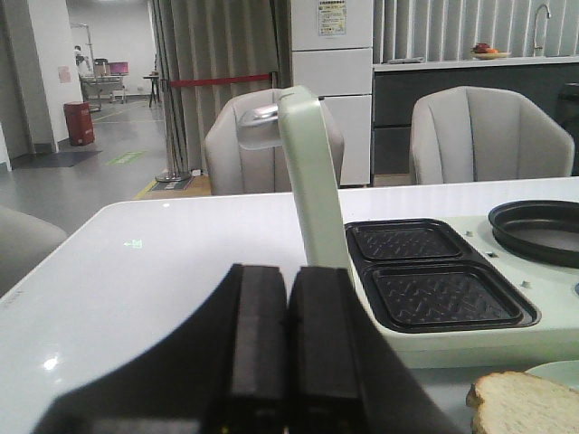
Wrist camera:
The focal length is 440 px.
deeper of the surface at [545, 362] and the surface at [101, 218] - the surface at [101, 218]
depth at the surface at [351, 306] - 10 centimetres
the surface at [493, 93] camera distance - 140 centimetres
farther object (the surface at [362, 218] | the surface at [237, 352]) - the surface at [362, 218]
